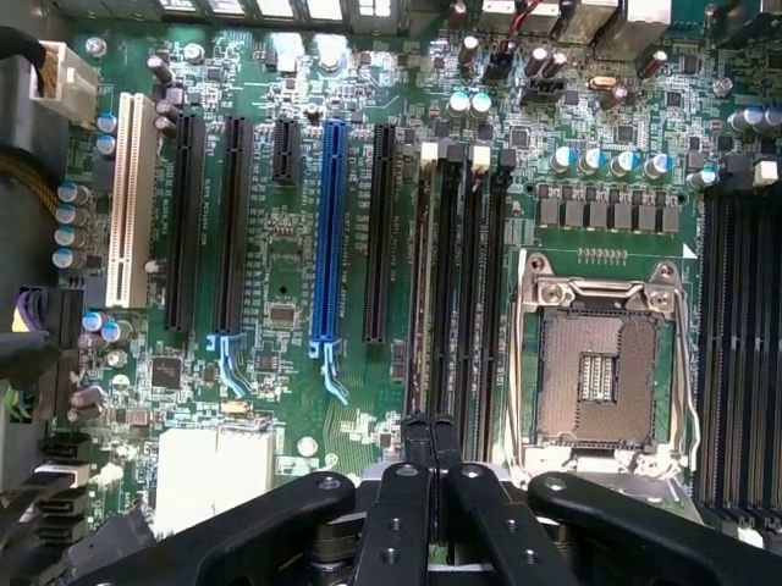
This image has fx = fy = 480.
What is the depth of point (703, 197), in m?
0.21
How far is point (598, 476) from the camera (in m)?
0.20
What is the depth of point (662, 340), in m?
0.20
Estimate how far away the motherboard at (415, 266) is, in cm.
20.6
